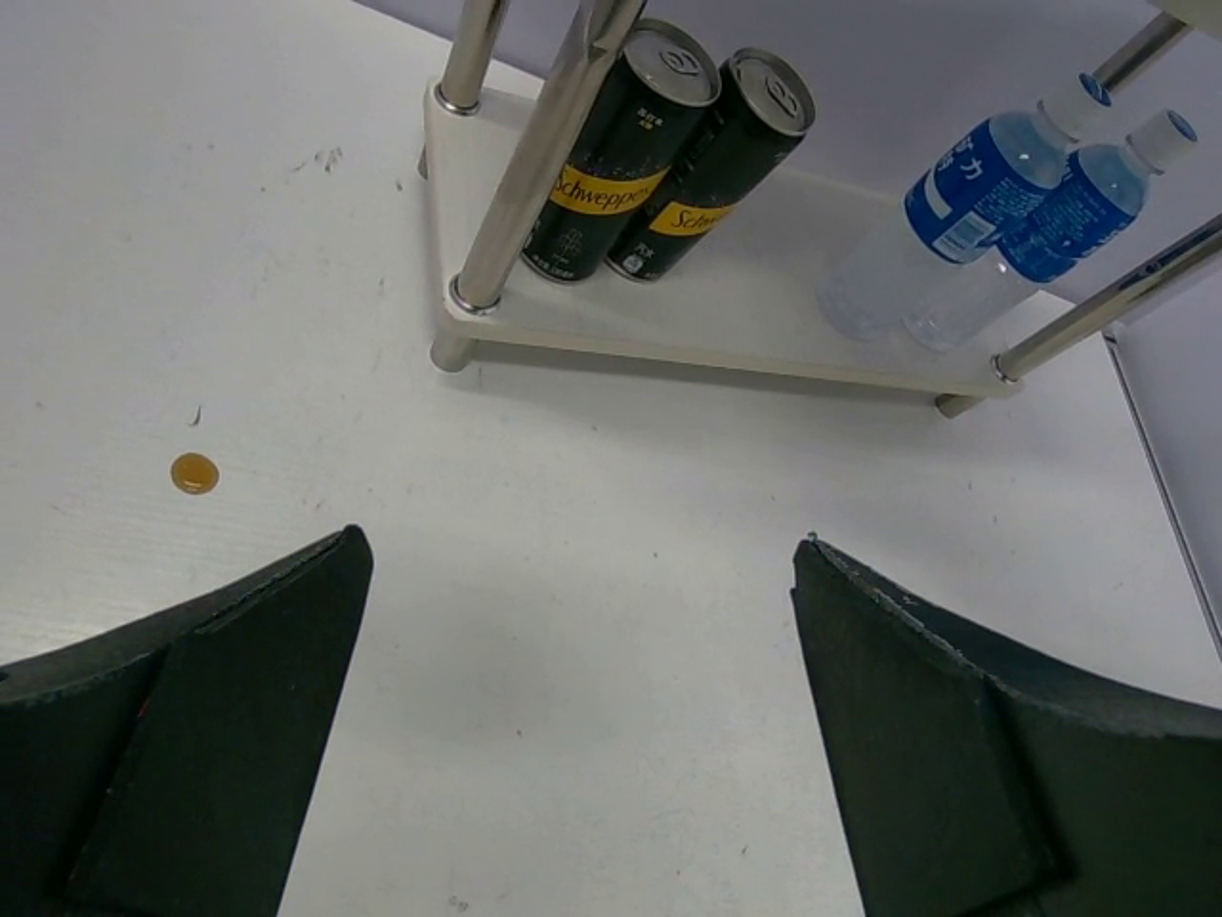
distance from camera to the bottle at (1007, 163) - 0.431 m
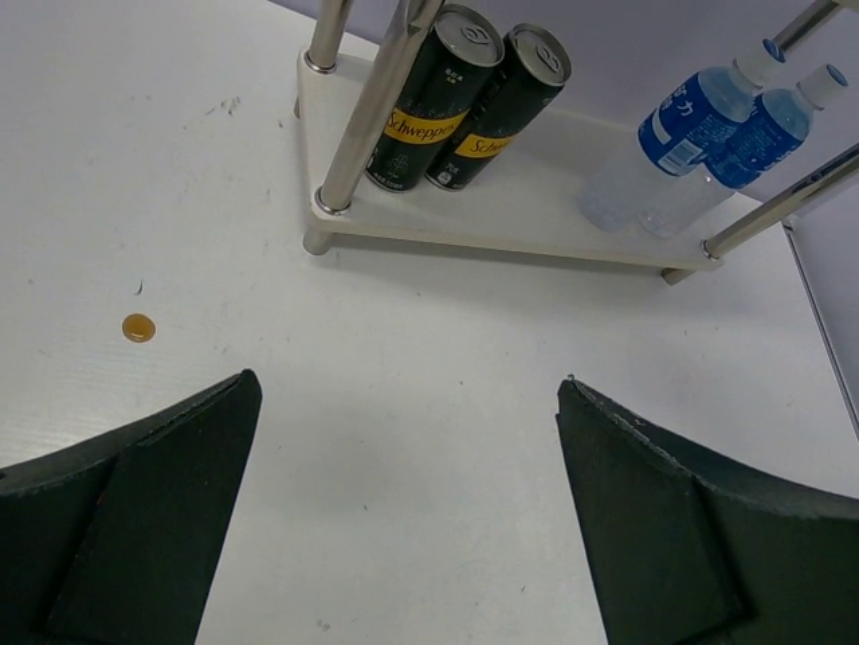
distance from camera to the bottle at (705, 110) - 0.429 m
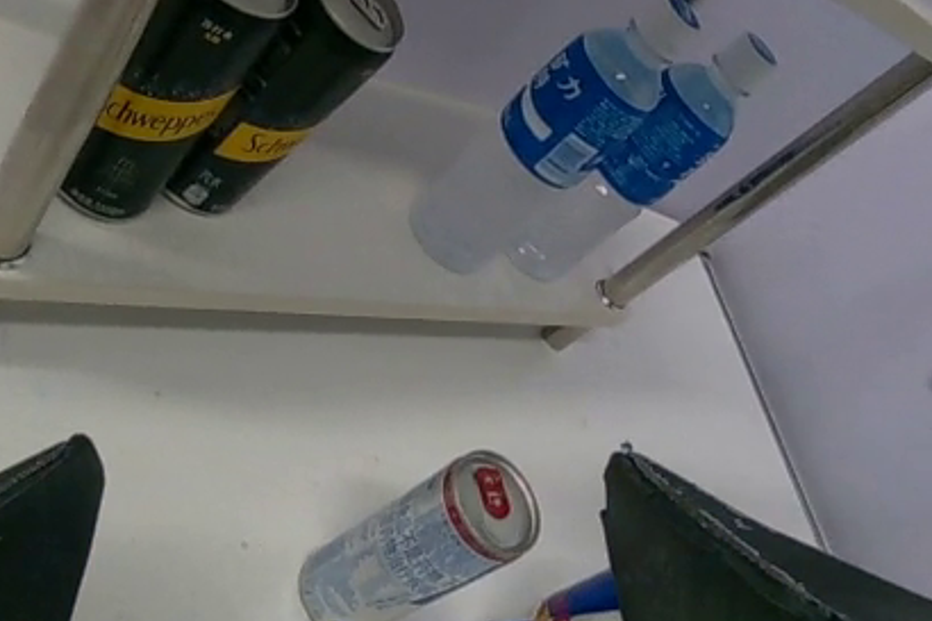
distance from camera to the bottle at (596, 92) - 0.481 m
